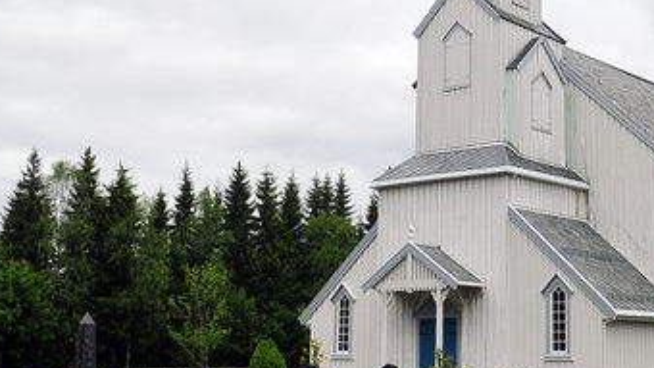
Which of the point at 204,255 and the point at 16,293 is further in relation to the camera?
the point at 204,255

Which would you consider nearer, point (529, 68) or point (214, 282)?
point (529, 68)

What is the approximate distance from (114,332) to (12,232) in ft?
30.8

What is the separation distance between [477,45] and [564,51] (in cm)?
476

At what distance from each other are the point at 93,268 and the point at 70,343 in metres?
4.22

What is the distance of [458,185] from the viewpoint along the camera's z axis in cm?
3550

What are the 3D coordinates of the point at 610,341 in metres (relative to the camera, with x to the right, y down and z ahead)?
(8.13, 4.54, 31.97)

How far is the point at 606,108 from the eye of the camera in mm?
37481

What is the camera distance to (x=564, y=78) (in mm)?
38294

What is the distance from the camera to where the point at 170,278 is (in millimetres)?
68680

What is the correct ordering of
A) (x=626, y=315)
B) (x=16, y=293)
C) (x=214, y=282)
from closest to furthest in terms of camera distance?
(x=626, y=315) < (x=214, y=282) < (x=16, y=293)

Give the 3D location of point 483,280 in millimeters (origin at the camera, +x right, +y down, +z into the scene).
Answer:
(4756, 2921, 34159)

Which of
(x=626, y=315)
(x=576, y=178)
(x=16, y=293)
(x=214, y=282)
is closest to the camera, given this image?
(x=626, y=315)

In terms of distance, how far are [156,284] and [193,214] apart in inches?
544

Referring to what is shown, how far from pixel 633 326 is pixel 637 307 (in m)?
0.70

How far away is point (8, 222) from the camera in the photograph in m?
69.7

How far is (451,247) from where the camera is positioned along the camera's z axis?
116ft

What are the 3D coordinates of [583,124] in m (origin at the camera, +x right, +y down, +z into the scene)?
(8.73, -2.02, 37.87)

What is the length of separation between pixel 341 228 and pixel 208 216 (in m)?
9.02

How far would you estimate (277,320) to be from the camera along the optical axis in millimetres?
69836

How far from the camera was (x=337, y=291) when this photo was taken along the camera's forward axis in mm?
37828

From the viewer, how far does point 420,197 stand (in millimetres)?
36434
